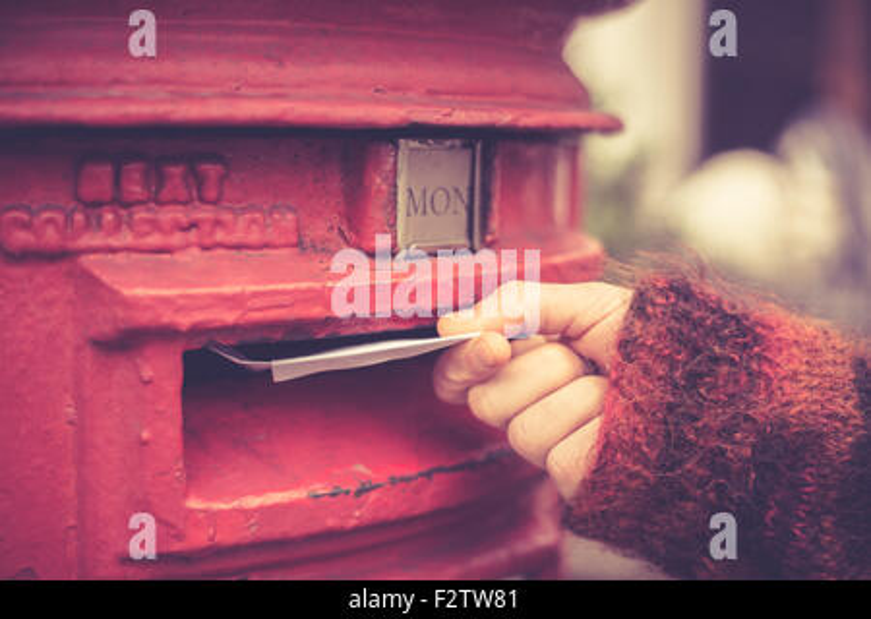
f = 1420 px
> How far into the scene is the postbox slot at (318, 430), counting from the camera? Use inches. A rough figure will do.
The camera is 28in from the postbox slot at (318, 430).
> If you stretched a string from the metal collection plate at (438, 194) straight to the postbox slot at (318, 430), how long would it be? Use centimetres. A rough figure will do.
They're about 13cm apart.
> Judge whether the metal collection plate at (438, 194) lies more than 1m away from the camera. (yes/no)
no
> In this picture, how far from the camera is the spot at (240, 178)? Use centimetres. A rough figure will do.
It's 65cm away.
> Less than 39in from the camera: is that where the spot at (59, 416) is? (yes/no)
yes
